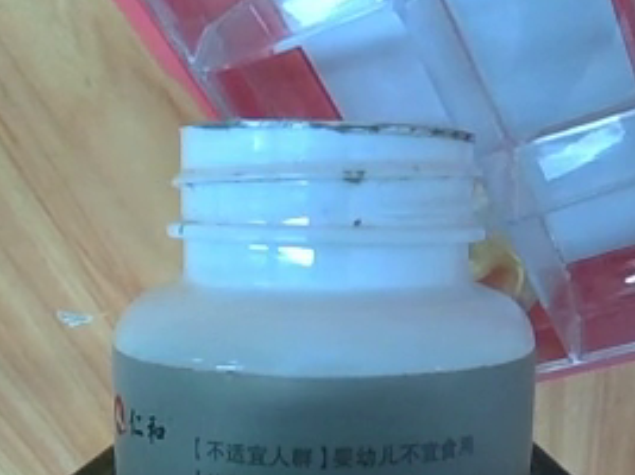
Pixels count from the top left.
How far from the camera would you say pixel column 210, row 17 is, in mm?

127 mm

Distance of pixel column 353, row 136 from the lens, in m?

0.095 m

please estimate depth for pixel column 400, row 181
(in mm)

97 mm

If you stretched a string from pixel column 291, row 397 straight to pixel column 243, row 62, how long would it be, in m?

0.058 m

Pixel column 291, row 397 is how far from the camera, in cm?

9.0 cm

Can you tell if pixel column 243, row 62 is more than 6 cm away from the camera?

Yes

